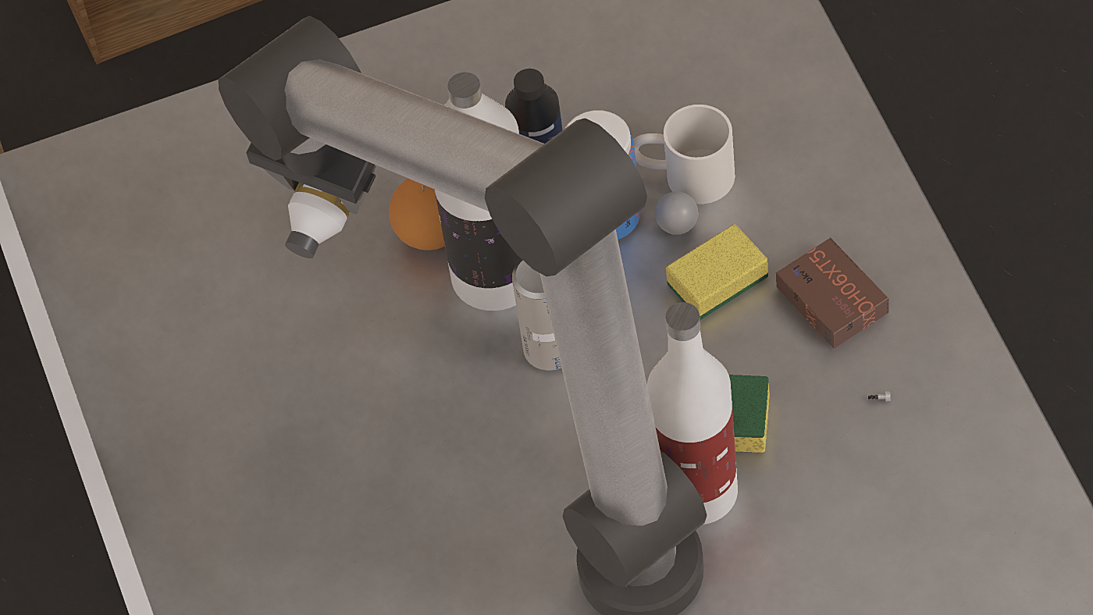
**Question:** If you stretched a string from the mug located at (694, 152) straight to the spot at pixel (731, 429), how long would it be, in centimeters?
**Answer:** 43 centimeters

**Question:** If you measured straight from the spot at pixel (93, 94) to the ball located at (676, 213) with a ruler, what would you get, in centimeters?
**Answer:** 122 centimeters

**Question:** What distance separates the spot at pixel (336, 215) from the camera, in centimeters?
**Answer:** 334 centimeters

